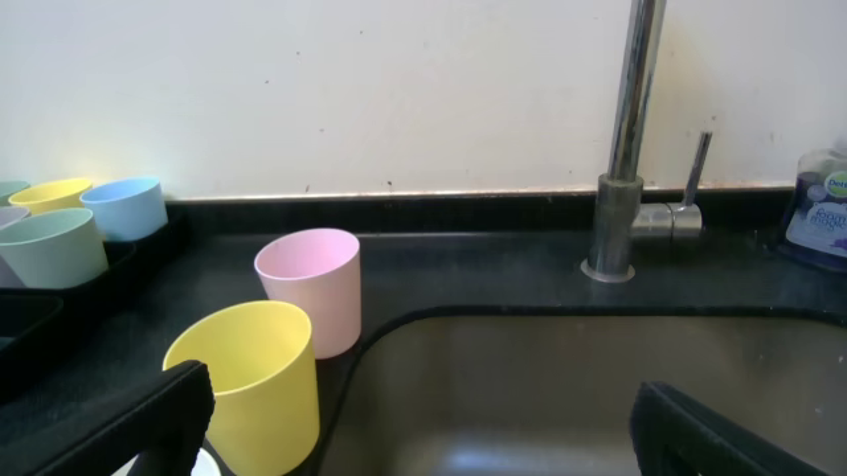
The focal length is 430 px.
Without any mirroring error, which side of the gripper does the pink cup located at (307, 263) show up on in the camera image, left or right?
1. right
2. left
2
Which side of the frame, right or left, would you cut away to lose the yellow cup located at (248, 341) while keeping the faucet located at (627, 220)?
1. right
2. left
2
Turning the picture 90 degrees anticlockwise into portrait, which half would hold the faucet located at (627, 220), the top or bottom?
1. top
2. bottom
1
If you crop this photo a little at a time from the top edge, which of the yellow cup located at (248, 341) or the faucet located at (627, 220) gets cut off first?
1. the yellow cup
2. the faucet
2
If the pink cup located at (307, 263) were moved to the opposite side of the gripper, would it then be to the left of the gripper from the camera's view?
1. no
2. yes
1
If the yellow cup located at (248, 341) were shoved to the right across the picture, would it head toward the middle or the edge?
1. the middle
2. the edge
1
